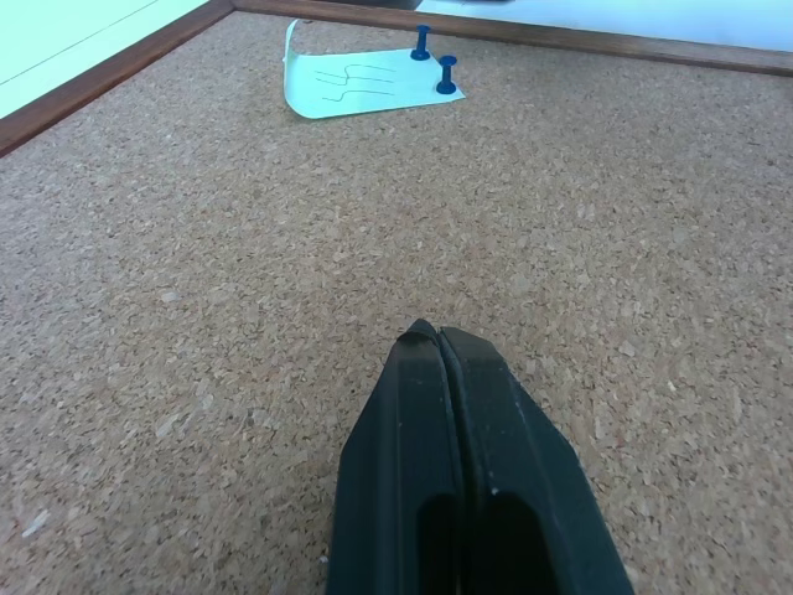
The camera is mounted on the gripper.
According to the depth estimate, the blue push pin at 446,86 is 0.18 m from the camera.
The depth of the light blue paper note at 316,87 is 0.19 m.
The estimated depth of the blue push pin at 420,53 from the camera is 0.20 m.
